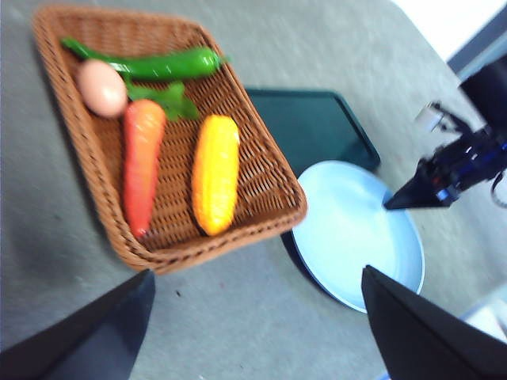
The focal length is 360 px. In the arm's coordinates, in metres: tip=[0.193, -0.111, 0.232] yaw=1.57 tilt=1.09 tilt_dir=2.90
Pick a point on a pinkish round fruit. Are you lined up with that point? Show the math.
Pinkish round fruit: pixel (101, 86)
Spot straight below the gripper: below the picture
Error right in the picture ≈ -0.099 m
Error up in the picture ≈ 0.241 m
Picture right, in the arm's axes = (cos(yaw), sin(yaw)) = (cos(1.57), sin(1.57)) = (0.001, 1.000)
Picture up, in the arm's axes = (-sin(yaw), cos(yaw)) = (-1.000, 0.001)
Move = error right × picture right + error up × picture up = -0.099 × (0.001, 1.000) + 0.241 × (-1.000, 0.001) = (-0.241, -0.099) m
New position = tip + move = (0.193, -0.111) + (-0.241, -0.099) = (-0.048, -0.210) m
Distance to move = √((-0.241)² + (-0.099)²) = 0.261 m
Lined up (within 0.02 m)? 0.261 ≥ 0.02, so no
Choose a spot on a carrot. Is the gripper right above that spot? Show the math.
Carrot: pixel (141, 169)
Spot straight below the gripper: below the picture
Error right in the picture ≈ -0.045 m
Error up in the picture ≈ 0.168 m
Picture right, in the arm's axes = (cos(yaw), sin(yaw)) = (cos(1.57), sin(1.57)) = (0.001, 1.000)
Picture up, in the arm's axes = (-sin(yaw), cos(yaw)) = (-1.000, 0.001)
Move = error right × picture right + error up × picture up = -0.045 × (0.001, 1.000) + 0.168 × (-1.000, 0.001) = (-0.168, -0.045) m
New position = tip + move = (0.193, -0.111) + (-0.168, -0.045) = (0.025, -0.156) m
Distance to move = √((-0.168)² + (-0.045)²) = 0.174 m
Lined up (within 0.02 m)? 0.174 ≥ 0.02, so no
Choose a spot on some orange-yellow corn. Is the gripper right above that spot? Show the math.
Orange-yellow corn: pixel (215, 174)
Spot straight below the gripper: below the picture
Error right in the picture ≈ 0.021 m
Error up in the picture ≈ 0.177 m
Picture right, in the arm's axes = (cos(yaw), sin(yaw)) = (cos(1.57), sin(1.57)) = (0.001, 1.000)
Picture up, in the arm's axes = (-sin(yaw), cos(yaw)) = (-1.000, 0.001)
Move = error right × picture right + error up × picture up = 0.021 × (0.001, 1.000) + 0.177 × (-1.000, 0.001) = (-0.177, 0.021) m
New position = tip + move = (0.193, -0.111) + (-0.177, 0.021) = (0.016, -0.090) m
Distance to move = √((-0.177)² + 0.021²) = 0.178 m
Lined up (within 0.02 m)? 0.178 ≥ 0.02, so no
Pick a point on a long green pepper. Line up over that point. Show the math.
Long green pepper: pixel (150, 64)
Spot straight below the gripper: below the picture
Error right in the picture ≈ -0.065 m
Error up in the picture ≈ 0.309 m
Picture right, in the arm's axes = (cos(yaw), sin(yaw)) = (cos(1.57), sin(1.57)) = (0.001, 1.000)
Picture up, in the arm's axes = (-sin(yaw), cos(yaw)) = (-1.000, 0.001)
Move = error right × picture right + error up × picture up = -0.065 × (0.001, 1.000) + 0.309 × (-1.000, 0.001) = (-0.309, -0.065) m
New position = tip + move = (0.193, -0.111) + (-0.309, -0.065) = (-0.116, -0.176) m
Distance to move = √((-0.309)² + (-0.065)²) = 0.316 m
Lined up already (within 0.02 m)? 0.316 ≥ 0.02, so no
